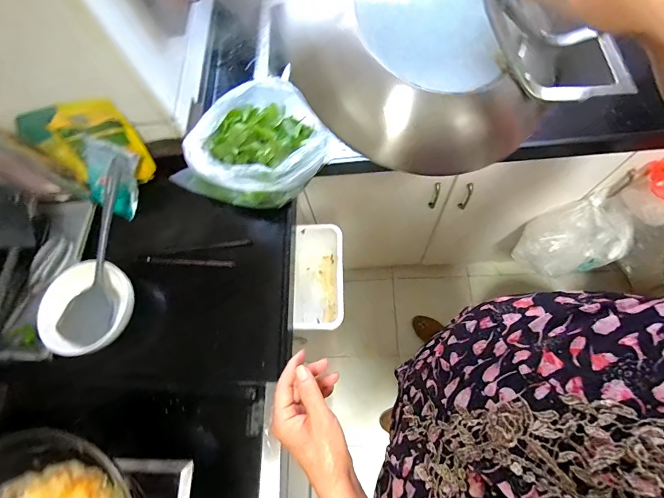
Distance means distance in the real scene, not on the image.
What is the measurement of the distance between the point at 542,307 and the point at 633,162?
68.0cm

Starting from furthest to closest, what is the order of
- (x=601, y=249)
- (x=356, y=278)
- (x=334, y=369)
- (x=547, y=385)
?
(x=356, y=278) > (x=334, y=369) > (x=601, y=249) > (x=547, y=385)

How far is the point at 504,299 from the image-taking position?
0.321 metres

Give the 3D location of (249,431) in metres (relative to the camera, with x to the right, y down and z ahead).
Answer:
(-0.127, 0.280, 0.522)

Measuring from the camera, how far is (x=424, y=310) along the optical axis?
1340 millimetres

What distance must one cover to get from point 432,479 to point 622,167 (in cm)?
82.2

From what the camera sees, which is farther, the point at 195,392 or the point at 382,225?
the point at 382,225

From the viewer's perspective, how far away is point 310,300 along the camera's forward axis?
77.7cm

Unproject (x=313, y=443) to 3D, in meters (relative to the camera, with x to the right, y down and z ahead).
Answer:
(-0.018, 0.194, 0.341)

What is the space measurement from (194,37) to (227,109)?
217mm

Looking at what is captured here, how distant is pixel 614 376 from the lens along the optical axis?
0.204 meters

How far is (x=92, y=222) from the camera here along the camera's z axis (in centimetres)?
65.8

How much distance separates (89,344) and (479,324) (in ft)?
1.957

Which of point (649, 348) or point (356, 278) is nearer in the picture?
point (649, 348)

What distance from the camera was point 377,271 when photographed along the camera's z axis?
1341 millimetres

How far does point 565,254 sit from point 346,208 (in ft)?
2.235

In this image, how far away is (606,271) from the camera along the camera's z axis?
3.728 ft

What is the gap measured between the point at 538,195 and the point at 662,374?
2.843 feet

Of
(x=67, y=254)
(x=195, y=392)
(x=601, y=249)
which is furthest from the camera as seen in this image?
(x=601, y=249)

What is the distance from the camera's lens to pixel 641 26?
0.247 meters

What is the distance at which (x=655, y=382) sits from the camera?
18.6 cm

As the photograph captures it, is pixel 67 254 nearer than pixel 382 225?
Yes

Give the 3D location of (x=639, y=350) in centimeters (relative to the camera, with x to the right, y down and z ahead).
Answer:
(18.4, 6.1, 20.4)
